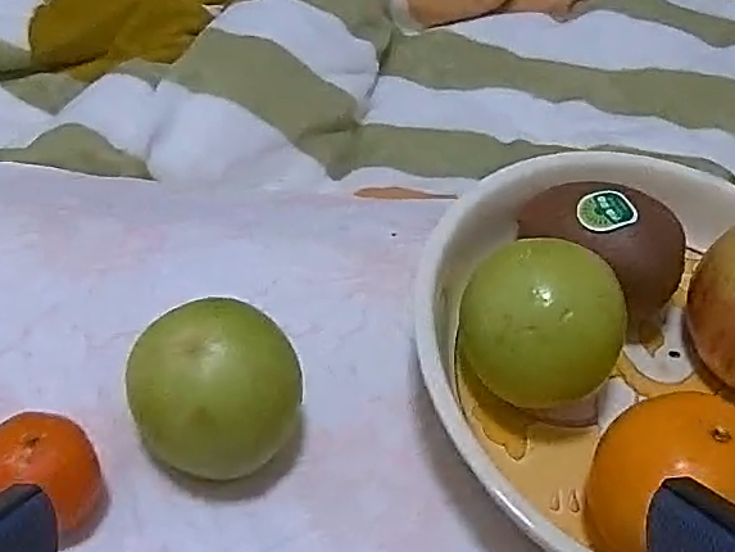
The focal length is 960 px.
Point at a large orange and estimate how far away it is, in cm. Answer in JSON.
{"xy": [689, 431], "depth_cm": 26.4}
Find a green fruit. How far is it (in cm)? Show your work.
Position in the image: (212, 379)
Endpoints: (184, 304), (247, 474)
Apparent size = sqrt((247 - 184)**2 + (474 - 304)**2) = 181 px
Real size ~ 5.2 cm
Depth = focal length * real size / apparent size = 960 * 5.2 / 181 = 27.6 cm
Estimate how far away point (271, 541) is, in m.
0.278
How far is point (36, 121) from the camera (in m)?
0.666
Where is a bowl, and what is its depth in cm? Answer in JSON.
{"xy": [554, 466], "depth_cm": 30.6}
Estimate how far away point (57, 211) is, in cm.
35.7
